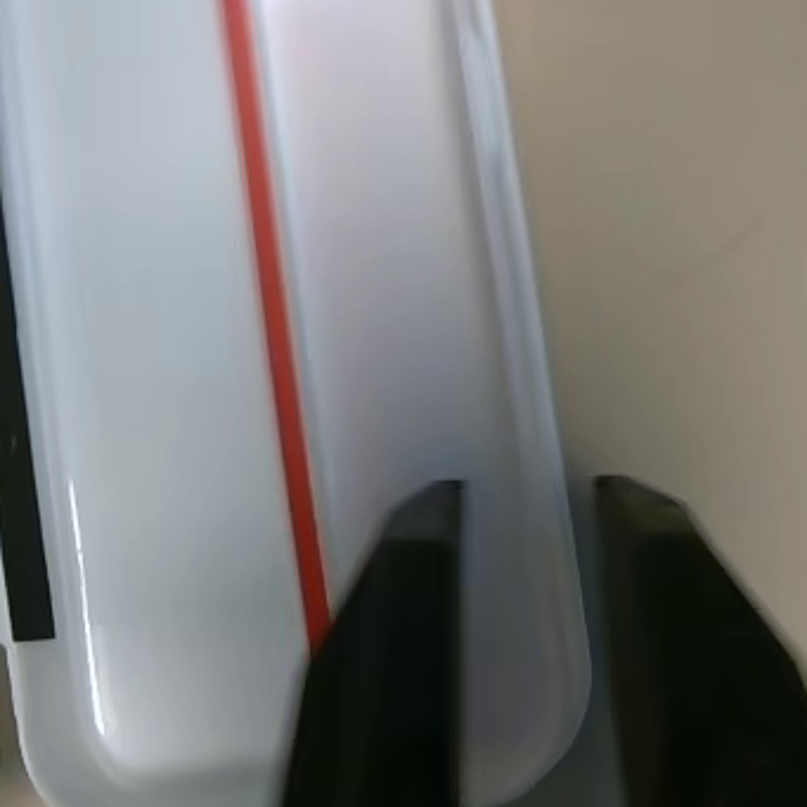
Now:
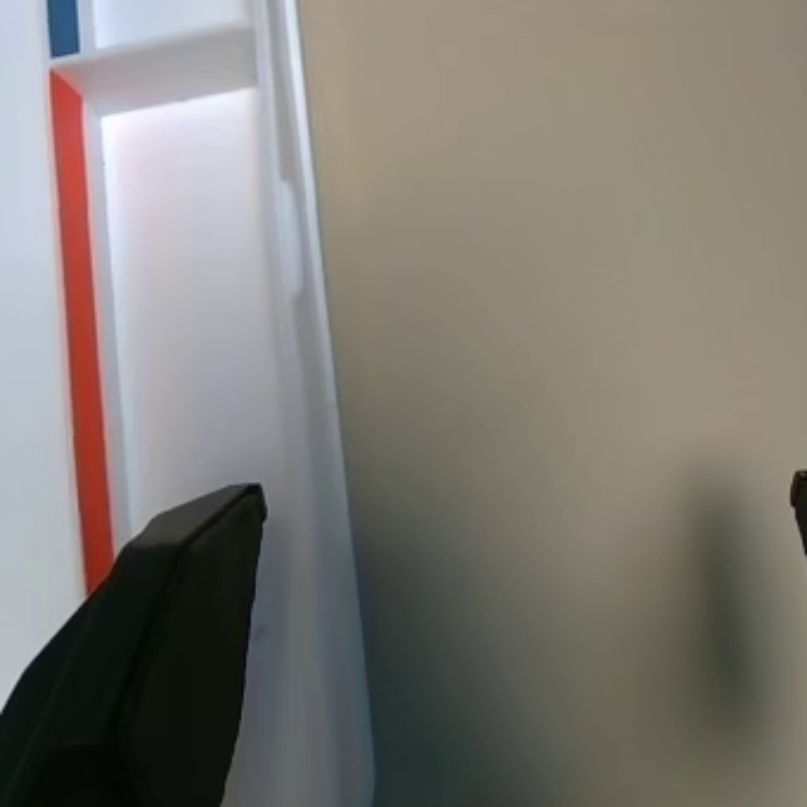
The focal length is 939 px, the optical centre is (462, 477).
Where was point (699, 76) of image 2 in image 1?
out of view
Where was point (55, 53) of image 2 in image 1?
out of view
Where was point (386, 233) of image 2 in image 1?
[577, 96]
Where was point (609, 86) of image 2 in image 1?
out of view
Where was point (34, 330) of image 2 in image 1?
[208, 219]
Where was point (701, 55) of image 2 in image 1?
out of view
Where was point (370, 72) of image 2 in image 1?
out of view
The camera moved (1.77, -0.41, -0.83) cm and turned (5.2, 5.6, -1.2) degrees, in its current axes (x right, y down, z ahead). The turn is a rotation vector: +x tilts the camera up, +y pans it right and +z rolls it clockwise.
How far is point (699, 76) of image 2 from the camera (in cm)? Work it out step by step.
Match in image 1: out of view, so can't triangulate
Depth by eye ≈ 16.2 cm
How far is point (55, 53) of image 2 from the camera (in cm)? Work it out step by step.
Match in image 1: out of view, so can't triangulate
Depth by eye ≈ 16.5 cm
